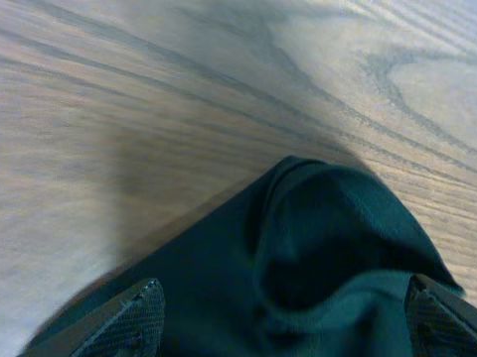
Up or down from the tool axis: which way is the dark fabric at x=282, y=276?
down
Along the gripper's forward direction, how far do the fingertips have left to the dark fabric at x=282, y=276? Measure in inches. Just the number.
2.3
